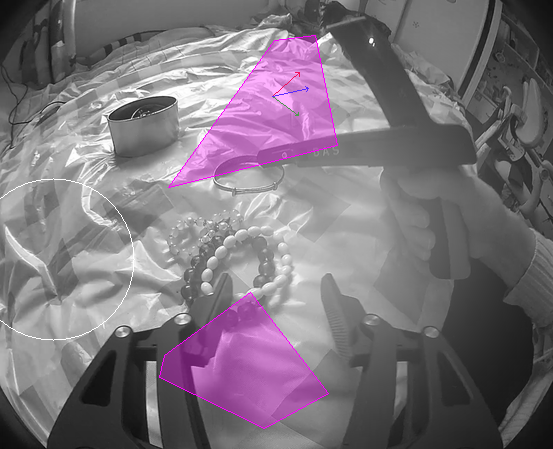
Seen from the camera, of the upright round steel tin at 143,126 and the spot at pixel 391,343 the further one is the upright round steel tin at 143,126.
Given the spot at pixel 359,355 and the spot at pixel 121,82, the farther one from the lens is the spot at pixel 121,82.
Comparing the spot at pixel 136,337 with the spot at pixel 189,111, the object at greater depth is the spot at pixel 189,111.
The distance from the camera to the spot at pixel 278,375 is 10.0 centimetres.
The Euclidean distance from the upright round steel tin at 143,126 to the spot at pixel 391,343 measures 27.6 centimetres.
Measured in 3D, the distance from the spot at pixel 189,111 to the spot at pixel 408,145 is 30.1 centimetres.
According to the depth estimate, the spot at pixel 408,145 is 9.2 centimetres from the camera.
